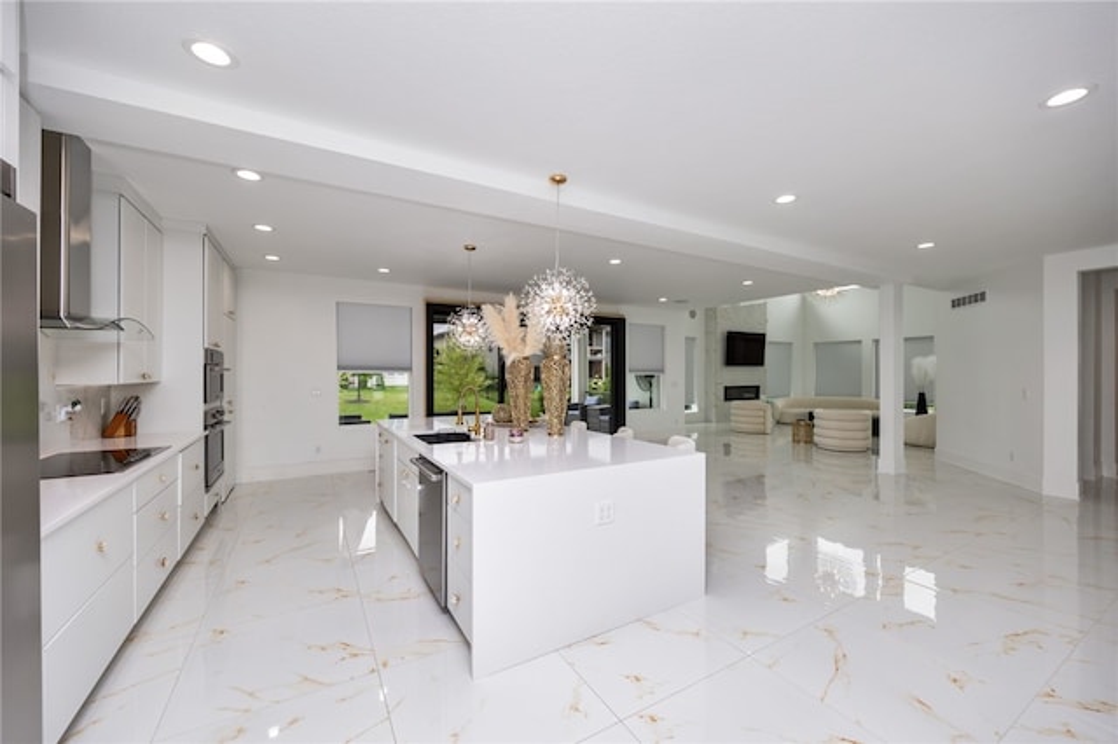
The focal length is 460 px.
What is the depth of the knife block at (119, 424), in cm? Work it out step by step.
Opposite edges: (104, 430), (136, 430)
True size ≈ 23.6 cm
Apparent size = 136 − 104 = 32 px
Distance = focal length × true size / apparent size = 460 × 23.6 / 32 = 339.2 cm
